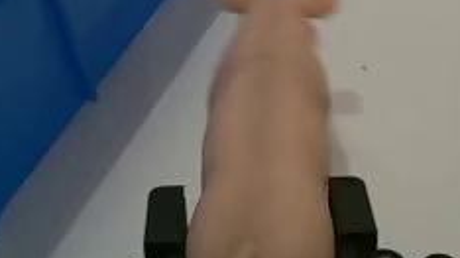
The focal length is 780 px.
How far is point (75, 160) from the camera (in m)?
0.215
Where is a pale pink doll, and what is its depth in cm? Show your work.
Location: (270, 132)
Edges: (203, 167), (331, 167)
Size in pixels = 331 − 203 = 128 px
Real size ≈ 2.8 cm
Depth = focal length × real size ÷ size in pixels = 780 × 2.8 ÷ 128 = 17.1 cm
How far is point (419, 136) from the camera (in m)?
0.215
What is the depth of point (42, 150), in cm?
21.4
